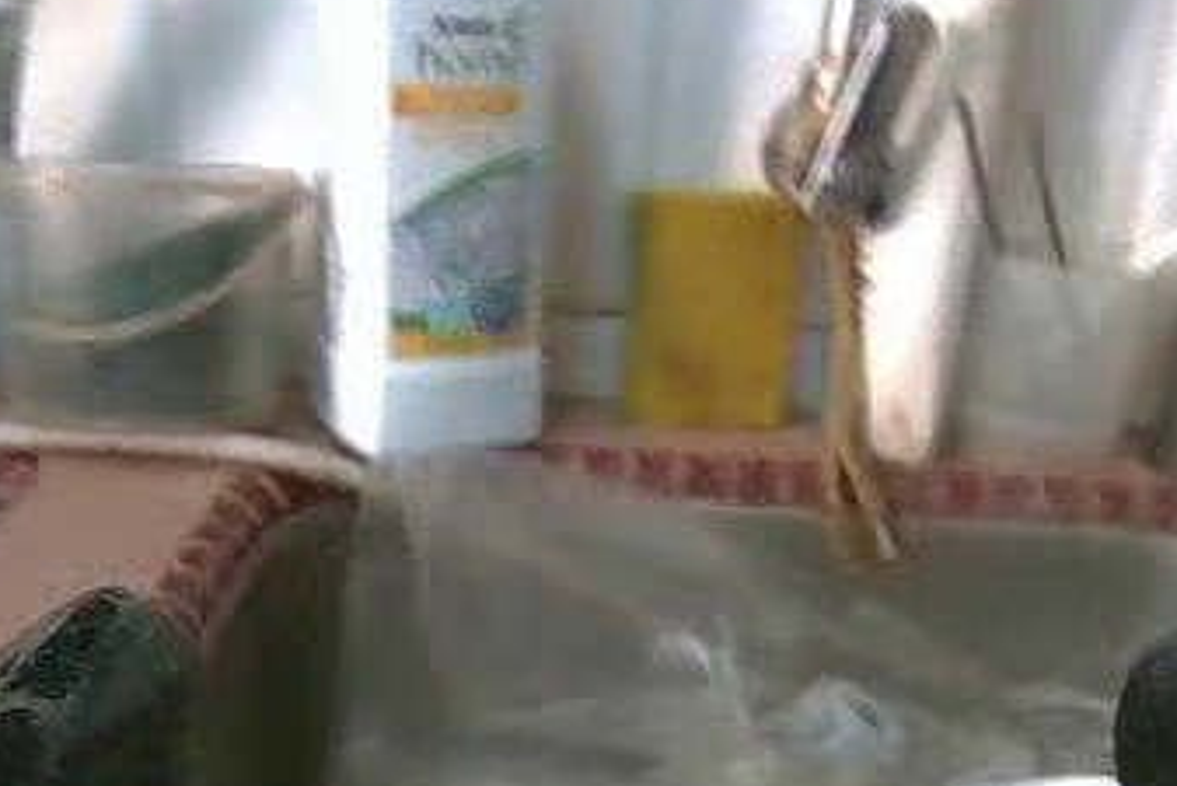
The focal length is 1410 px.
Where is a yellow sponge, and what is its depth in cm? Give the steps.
Pixel: (717, 249)
Endpoints: (710, 426), (722, 193)
Apparent size = sqrt((722 - 710)^2 + (426 - 193)^2) = 233 px
Actual size ≈ 9.0 cm
Depth = focal length * actual size / apparent size = 1410 * 9.0 / 233 = 54.5 cm
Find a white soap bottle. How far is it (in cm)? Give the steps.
Pixel: (438, 19)
Endpoints: (335, 116), (548, 117)
Apparent size = sqrt((548 - 335)^2 + (117 - 116)^2) = 213 px
Actual size ≈ 7.2 cm
Depth = focal length * actual size / apparent size = 1410 * 7.2 / 213 = 47.7 cm
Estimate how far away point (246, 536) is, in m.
0.466
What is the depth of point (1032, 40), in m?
0.521
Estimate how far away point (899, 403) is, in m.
0.524
